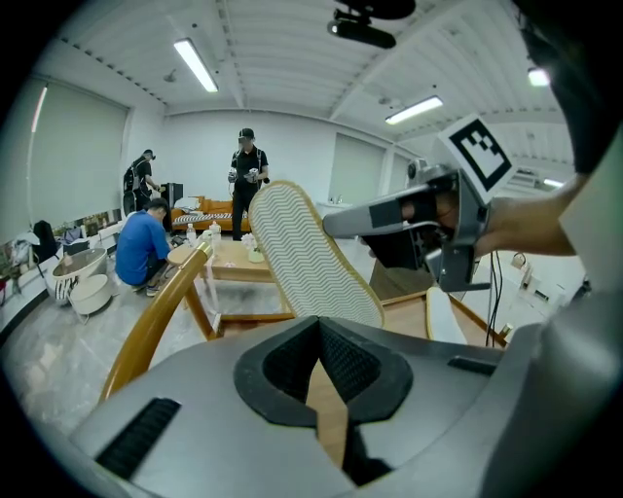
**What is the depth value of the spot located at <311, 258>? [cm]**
About 15 cm

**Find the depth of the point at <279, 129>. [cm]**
About 258 cm

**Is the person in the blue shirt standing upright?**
No, the person in the blue shirt is crouching down.

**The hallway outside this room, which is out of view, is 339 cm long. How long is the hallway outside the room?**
339 cm

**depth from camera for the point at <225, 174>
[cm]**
About 263 cm

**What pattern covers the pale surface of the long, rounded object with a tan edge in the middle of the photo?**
Zigzag lines

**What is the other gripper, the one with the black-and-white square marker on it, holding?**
It is holding a long, flat insole-shaped object with a tan edge.

